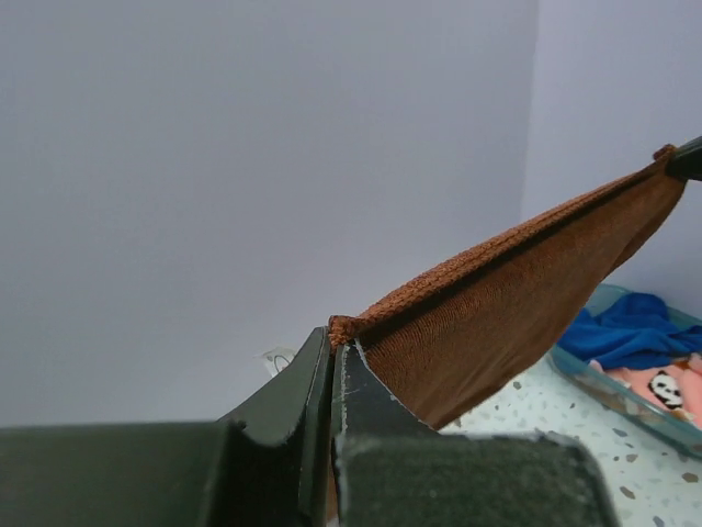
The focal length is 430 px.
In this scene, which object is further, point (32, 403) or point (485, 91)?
point (485, 91)

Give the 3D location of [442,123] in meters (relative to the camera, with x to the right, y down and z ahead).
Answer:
(0.152, -0.257, 0.764)

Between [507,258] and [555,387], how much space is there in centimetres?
69.2

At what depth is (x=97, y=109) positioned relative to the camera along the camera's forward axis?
474 mm

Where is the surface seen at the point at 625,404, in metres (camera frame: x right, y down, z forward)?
(0.437, 0.224, 0.690)

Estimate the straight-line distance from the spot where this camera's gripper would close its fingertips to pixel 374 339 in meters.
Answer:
0.014

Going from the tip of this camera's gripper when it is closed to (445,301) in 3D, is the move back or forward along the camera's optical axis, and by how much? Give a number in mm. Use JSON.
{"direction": "forward", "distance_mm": 24}

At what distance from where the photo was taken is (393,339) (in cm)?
15.8

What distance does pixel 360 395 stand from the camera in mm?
88

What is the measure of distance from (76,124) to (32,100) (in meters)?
0.042

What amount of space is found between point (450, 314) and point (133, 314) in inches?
21.44

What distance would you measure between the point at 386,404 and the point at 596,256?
212mm

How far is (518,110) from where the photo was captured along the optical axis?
862 millimetres

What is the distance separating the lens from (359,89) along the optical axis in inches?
25.41

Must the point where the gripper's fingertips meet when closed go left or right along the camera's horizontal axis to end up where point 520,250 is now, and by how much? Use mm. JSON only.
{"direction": "right", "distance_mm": 84}

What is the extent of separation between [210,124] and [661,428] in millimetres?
788

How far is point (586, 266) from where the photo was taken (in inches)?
9.56

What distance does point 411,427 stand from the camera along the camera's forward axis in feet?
0.111

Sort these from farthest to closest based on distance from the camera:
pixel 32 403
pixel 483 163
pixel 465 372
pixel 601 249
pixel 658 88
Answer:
1. pixel 483 163
2. pixel 658 88
3. pixel 32 403
4. pixel 601 249
5. pixel 465 372

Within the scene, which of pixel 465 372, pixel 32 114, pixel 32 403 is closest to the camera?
pixel 465 372

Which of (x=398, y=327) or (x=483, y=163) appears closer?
(x=398, y=327)

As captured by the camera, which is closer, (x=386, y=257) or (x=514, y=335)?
(x=514, y=335)

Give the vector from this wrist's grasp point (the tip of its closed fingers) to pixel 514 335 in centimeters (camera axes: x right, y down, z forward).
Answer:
(8.9, 1.1, 7.3)

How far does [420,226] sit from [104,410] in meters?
0.613

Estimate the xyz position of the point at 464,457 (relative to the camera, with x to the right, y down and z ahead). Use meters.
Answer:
(0.008, 0.014, 0.032)

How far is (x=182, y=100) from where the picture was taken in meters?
0.519

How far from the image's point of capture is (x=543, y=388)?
2.557 feet
